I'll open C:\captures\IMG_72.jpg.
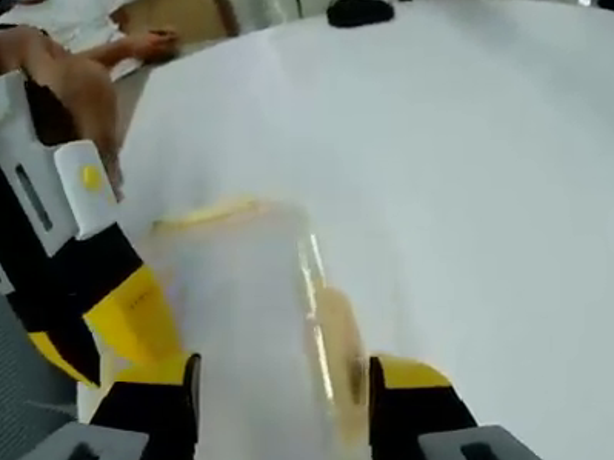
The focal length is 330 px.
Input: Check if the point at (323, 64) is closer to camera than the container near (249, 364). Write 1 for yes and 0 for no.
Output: 0
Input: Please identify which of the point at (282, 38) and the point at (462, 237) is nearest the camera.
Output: The point at (462, 237)
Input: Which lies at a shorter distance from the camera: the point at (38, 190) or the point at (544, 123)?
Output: The point at (38, 190)
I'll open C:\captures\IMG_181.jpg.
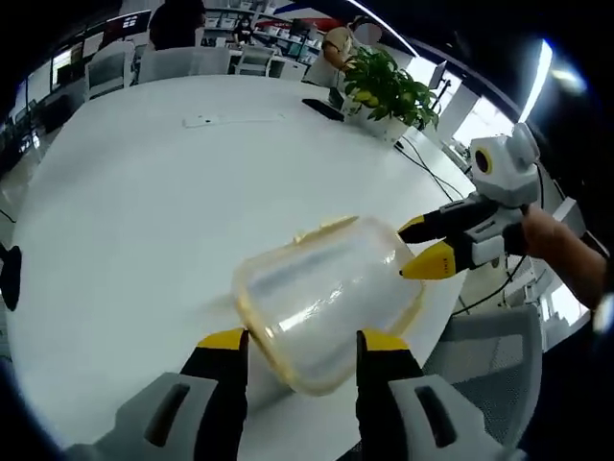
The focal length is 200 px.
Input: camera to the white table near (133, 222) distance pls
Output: Roughly 18.1 cm
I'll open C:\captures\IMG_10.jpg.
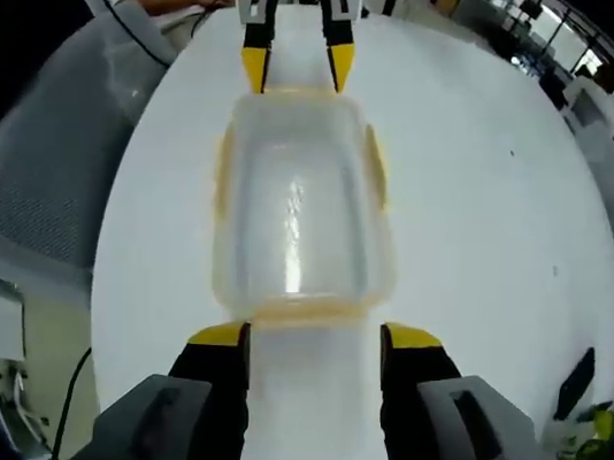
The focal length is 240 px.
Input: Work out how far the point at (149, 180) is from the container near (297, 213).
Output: Roughly 17.1 cm
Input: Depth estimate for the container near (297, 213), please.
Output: Roughly 22.2 cm
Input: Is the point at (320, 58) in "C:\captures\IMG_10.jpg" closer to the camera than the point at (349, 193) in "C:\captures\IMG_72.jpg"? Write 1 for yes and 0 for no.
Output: 0
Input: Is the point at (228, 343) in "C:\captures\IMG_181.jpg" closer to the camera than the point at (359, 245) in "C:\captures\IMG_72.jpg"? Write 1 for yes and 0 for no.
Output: 1
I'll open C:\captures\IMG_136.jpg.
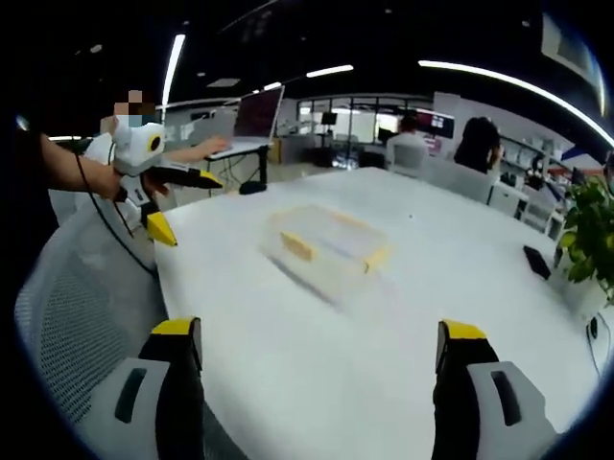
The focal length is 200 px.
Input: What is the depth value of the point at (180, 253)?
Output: Roughly 33.1 cm
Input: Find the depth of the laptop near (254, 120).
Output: Roughly 74.9 cm
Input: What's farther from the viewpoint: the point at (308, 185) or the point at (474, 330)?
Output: The point at (308, 185)
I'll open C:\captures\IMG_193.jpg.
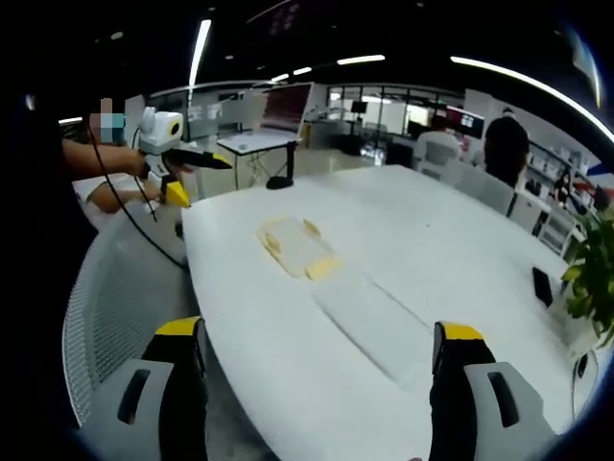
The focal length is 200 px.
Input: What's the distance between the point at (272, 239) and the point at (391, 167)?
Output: Roughly 95.7 cm
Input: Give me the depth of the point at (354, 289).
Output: Roughly 33.0 cm
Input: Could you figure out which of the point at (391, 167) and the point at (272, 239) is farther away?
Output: The point at (391, 167)
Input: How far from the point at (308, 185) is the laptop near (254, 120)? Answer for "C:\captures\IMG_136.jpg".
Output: Roughly 38.8 cm
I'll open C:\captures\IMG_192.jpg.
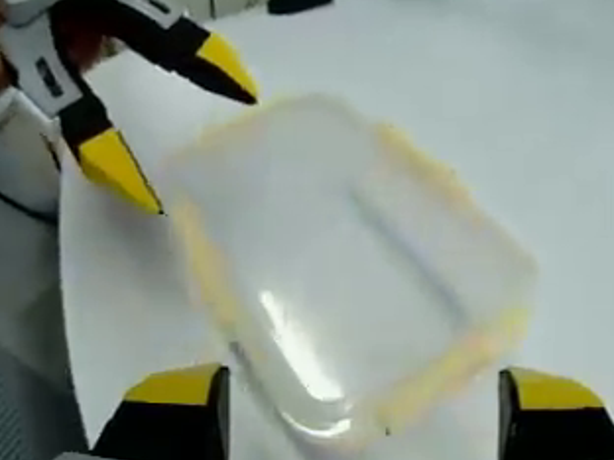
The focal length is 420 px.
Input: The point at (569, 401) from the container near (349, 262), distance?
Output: Roughly 16.7 cm
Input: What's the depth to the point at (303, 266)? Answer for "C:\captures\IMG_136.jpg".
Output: Roughly 29.6 cm
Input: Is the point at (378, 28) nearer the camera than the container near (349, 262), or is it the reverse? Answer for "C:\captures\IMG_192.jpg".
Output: The container near (349, 262)
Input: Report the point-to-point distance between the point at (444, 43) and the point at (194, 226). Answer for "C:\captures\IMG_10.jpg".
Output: Roughly 71.1 cm
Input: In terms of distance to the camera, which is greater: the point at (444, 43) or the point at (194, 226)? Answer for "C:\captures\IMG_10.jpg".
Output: The point at (444, 43)
